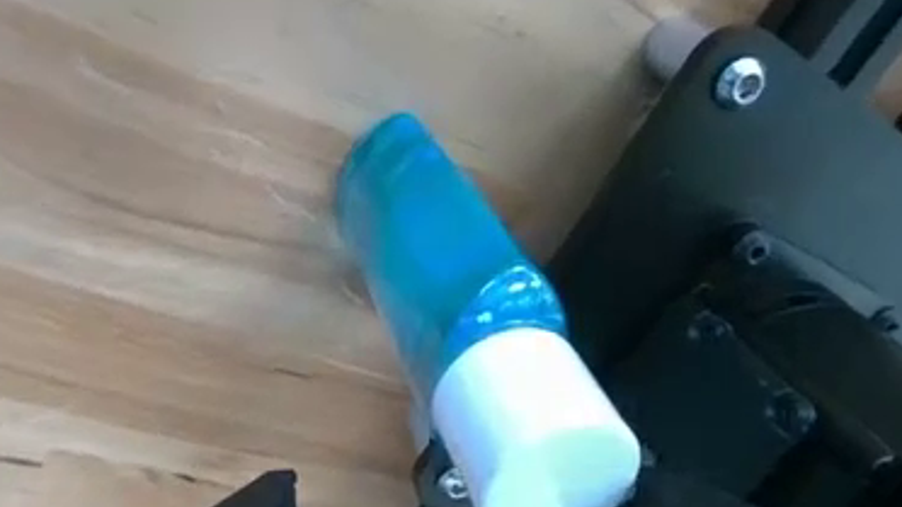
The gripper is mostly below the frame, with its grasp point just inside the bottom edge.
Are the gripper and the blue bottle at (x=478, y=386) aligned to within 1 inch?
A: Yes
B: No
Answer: A
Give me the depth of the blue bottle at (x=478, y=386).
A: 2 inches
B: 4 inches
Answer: B
